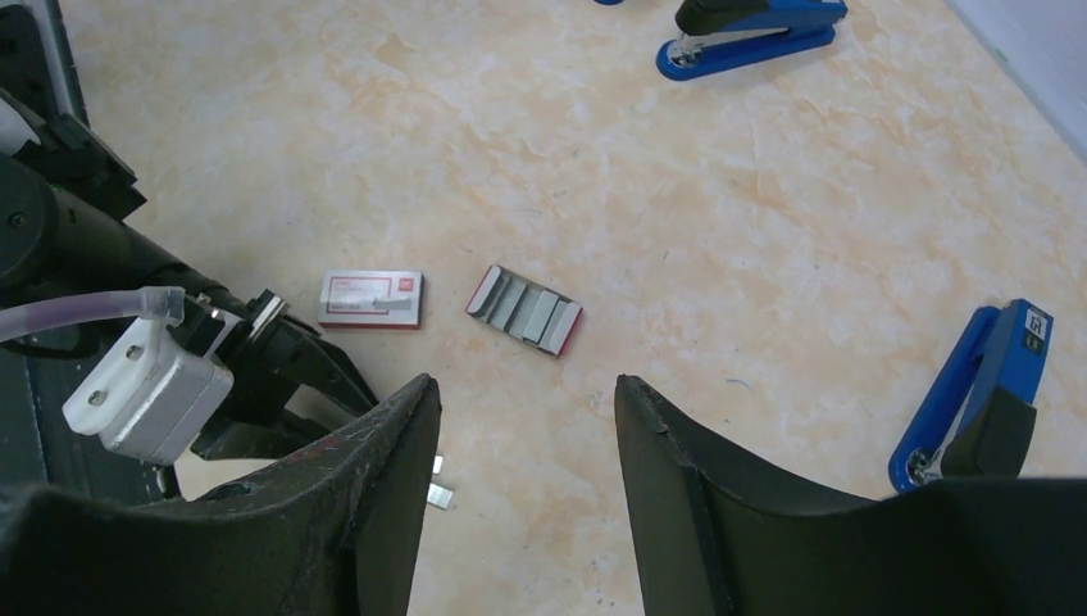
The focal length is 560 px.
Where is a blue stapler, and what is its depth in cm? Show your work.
Location: (964, 439)
Opposite edges: (936, 381), (1031, 435)
Size in the image = sqrt((1031 - 936)**2 + (435 - 381)**2) = 109 px
True size ~ 6.6 cm
Depth = focal length * true size / size in the image = 560 * 6.6 / 109 = 33.9 cm
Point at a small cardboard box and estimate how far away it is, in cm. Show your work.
Location: (372, 298)
Opposite edges: (321, 298), (421, 300)
Size in the image = sqrt((421 - 321)**2 + (300 - 298)**2) = 100 px
True size ~ 6.9 cm
Depth = focal length * true size / size in the image = 560 * 6.9 / 100 = 38.6 cm
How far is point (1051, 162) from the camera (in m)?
0.43
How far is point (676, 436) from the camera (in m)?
0.10
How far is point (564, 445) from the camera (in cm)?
36.1
